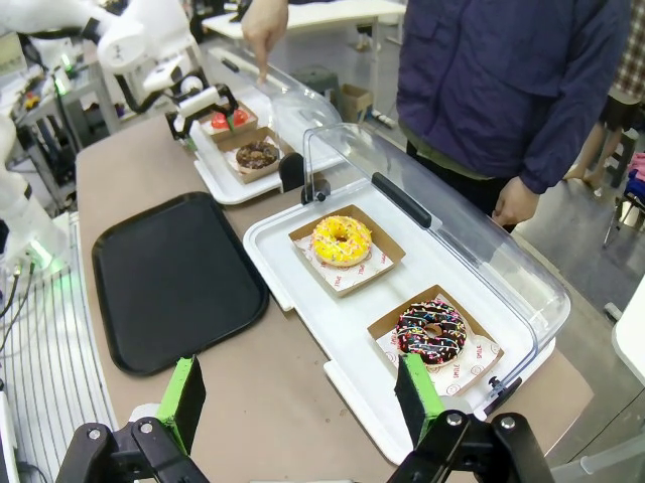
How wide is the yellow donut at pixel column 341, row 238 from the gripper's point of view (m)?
I'd estimate 0.089 metres.
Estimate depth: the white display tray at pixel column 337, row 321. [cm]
51.2 centimetres or so.
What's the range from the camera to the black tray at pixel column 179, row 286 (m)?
I'd estimate 0.584 metres.
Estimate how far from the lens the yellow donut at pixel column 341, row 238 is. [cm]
Roughly 58.8 centimetres from the viewpoint.
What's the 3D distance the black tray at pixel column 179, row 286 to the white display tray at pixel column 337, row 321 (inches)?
Best guess: 10.6 inches.
